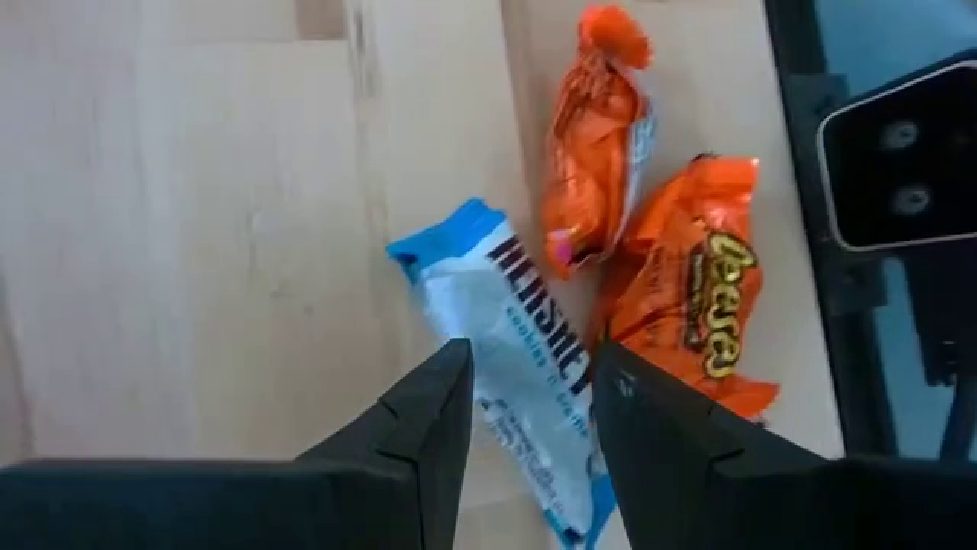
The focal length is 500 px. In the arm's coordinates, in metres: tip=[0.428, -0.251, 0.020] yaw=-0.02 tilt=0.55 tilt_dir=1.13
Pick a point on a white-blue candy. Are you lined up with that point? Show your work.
White-blue candy: at (519, 384)
Spot straight below the gripper: (527, 364)
Offset right in the image ~ -0.002 m
Offset up in the image ~ -0.005 m
Image right, in the arm's axes = (cos(yaw), sin(yaw)) = (cos(-0.02), sin(-0.02)) = (1.000, -0.020)
Image up, in the arm's axes = (-sin(yaw), cos(yaw)) = (0.020, 1.000)
Move = offset right * image right + offset up * image up = -0.002 * (1.000, -0.020) + (-0.005) * (0.020, 1.000) = (-0.002, -0.005) m
New position = tip + move = (0.428, -0.251) + (-0.002, -0.005) = (0.426, -0.256) m
Length of the move = sqrt((-0.002)**2 + (-0.005)**2) = 0.005 m
Lined up (within 0.02 m)? 0.005 < 0.02, so yes
